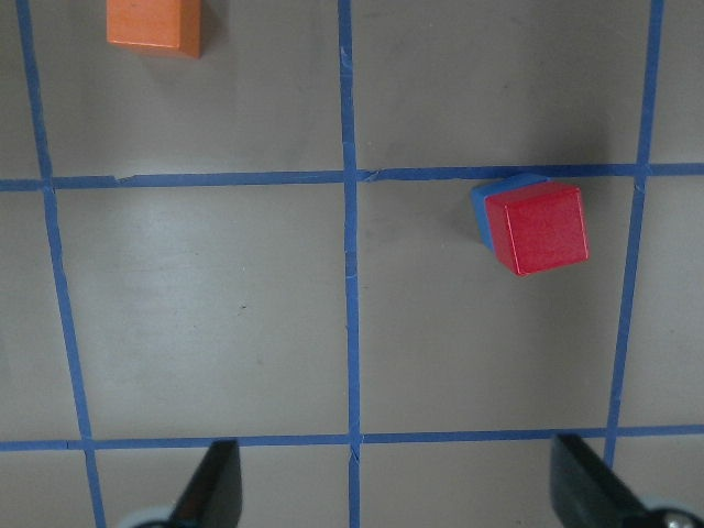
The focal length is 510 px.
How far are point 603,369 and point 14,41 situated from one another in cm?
55.7

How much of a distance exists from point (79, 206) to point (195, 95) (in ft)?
0.437

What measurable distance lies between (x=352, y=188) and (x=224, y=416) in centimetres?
23.7

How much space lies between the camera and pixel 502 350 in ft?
1.490

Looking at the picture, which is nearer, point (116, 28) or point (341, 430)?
point (116, 28)

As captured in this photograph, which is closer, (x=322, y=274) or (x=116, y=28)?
(x=116, y=28)

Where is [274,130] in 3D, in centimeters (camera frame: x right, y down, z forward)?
(-6.3, -10.8, 40.6)

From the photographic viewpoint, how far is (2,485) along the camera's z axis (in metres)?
0.475

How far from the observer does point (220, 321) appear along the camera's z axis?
44.4 centimetres

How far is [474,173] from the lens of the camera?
41.6cm

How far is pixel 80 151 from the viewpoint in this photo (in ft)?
1.340

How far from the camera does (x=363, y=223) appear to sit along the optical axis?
42.5cm

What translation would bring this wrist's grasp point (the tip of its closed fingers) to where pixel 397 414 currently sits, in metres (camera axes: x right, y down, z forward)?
(0.028, 0.078, 0.308)

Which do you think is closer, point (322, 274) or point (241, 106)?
point (241, 106)

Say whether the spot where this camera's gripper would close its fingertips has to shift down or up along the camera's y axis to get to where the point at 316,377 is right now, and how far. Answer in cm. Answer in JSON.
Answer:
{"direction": "down", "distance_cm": 4.3}

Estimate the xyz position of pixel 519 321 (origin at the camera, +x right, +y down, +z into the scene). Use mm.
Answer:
(146, 49, 448)

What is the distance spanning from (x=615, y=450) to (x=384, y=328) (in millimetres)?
252

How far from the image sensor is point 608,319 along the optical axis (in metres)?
0.448

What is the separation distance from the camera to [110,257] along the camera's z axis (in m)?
0.429

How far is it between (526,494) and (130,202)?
17.68 inches

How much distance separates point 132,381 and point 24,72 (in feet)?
0.877

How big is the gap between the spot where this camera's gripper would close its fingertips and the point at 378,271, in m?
0.280

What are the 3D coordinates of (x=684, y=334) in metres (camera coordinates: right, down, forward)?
(0.295, 0.062, 0.452)

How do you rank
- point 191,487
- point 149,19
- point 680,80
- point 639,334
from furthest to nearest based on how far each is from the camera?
1. point 639,334
2. point 680,80
3. point 149,19
4. point 191,487

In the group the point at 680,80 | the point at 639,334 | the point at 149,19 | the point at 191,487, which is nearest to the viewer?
the point at 191,487

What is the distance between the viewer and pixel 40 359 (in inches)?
17.62

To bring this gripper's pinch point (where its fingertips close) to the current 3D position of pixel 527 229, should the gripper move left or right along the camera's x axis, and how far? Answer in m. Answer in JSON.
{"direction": "right", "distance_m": 0.100}
